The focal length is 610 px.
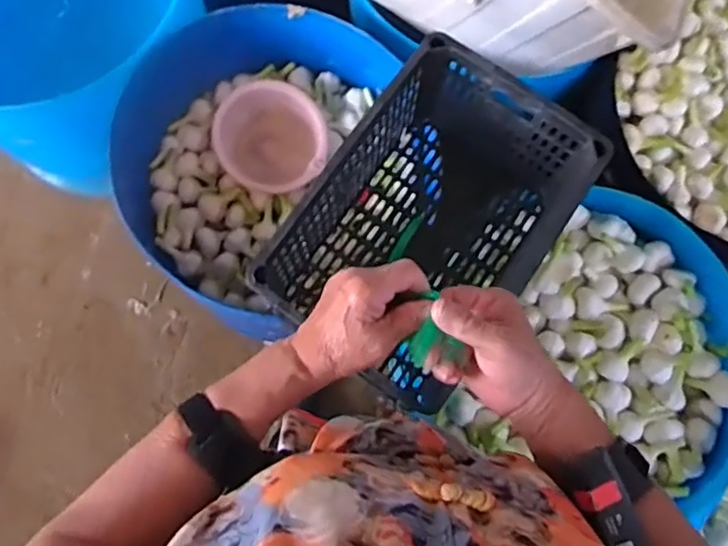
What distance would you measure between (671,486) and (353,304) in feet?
2.859

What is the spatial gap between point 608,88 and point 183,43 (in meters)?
0.794

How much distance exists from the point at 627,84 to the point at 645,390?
56.1 cm

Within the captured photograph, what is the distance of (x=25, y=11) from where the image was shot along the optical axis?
1361 mm

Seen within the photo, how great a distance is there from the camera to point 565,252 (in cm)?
108.0

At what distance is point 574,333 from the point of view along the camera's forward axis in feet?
3.574

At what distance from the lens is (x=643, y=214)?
3.721 feet

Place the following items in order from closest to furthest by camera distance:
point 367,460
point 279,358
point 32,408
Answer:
point 367,460
point 279,358
point 32,408

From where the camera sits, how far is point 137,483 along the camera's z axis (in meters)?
0.402

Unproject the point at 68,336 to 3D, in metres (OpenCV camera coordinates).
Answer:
(-0.705, 0.151, 1.431)

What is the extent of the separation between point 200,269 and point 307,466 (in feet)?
2.913

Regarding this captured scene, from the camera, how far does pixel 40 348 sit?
1420 mm

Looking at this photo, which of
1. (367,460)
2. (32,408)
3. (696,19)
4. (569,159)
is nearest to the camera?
(367,460)

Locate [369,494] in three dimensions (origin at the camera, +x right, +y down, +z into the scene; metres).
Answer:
(0.003, 0.127, 0.347)

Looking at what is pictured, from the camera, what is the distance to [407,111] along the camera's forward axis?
0.991 meters

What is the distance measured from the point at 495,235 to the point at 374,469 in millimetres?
694

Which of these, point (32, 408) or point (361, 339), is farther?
point (32, 408)

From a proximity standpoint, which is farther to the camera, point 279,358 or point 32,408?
point 32,408

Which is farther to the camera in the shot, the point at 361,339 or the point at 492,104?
the point at 492,104

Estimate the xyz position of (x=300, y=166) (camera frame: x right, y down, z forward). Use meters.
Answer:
(-0.131, -0.220, 1.253)

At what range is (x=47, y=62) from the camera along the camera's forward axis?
142.1 centimetres

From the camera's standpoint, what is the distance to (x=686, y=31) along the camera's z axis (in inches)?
45.71

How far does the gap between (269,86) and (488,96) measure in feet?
1.721
